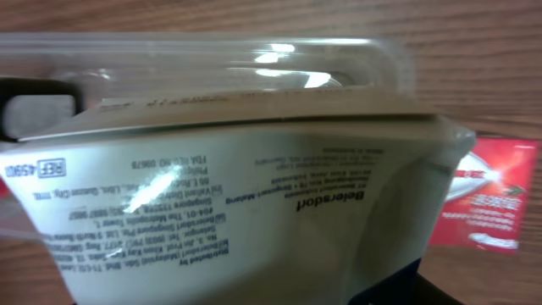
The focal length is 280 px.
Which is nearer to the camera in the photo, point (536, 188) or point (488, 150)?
point (488, 150)

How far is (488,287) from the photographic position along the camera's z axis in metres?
0.25

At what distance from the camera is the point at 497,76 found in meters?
0.21

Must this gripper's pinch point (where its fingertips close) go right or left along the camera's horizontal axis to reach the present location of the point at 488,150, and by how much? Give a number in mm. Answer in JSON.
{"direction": "right", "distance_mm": 158}

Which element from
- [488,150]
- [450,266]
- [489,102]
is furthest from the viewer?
[450,266]

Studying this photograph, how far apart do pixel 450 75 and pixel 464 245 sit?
134 millimetres

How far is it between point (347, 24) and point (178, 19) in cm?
14.6

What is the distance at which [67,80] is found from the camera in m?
0.27

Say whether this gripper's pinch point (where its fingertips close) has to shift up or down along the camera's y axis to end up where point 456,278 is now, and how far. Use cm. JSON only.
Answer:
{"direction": "down", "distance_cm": 8.2}

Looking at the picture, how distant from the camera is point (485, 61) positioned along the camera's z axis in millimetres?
211

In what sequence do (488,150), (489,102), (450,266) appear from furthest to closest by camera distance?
1. (450,266)
2. (489,102)
3. (488,150)

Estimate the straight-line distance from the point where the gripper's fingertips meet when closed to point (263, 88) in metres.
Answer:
0.17

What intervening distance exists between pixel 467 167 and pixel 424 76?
3.05 inches

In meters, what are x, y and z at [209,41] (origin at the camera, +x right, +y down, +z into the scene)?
(-0.052, -0.096, 0.241)

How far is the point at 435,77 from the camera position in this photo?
219 millimetres

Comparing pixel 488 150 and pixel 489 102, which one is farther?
pixel 489 102

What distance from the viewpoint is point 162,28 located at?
9.64 inches

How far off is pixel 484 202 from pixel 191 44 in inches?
10.57

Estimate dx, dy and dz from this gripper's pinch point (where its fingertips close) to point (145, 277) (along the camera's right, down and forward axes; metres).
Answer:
(-0.024, -0.011, -0.042)

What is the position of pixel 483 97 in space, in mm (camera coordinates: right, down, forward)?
(170, -43, 216)

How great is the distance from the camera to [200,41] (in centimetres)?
24.2

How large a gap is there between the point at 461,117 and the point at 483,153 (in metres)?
0.04

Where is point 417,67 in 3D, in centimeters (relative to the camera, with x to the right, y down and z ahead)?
(11.9, -6.7, 21.9)

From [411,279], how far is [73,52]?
324 mm

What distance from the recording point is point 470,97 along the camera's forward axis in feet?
0.71

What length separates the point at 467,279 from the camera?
0.814 feet

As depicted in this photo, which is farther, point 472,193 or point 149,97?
point 149,97
